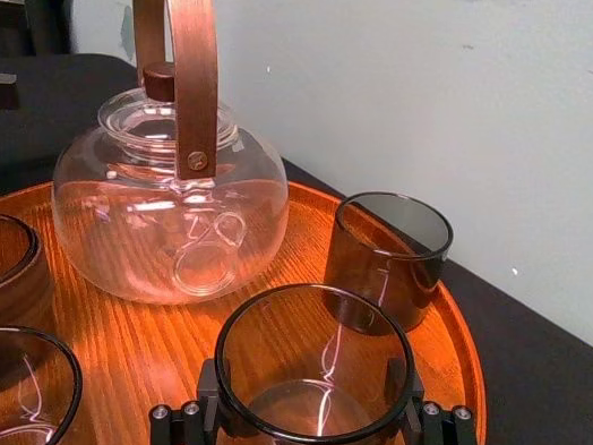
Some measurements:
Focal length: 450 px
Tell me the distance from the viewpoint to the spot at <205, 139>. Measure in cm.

20.8 cm

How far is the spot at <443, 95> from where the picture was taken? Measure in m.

0.317 m

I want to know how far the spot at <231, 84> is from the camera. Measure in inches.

20.2 in

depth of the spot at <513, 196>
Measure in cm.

29.6 cm

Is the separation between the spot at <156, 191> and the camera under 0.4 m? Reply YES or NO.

YES

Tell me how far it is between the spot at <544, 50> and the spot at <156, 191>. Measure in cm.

23.3 cm

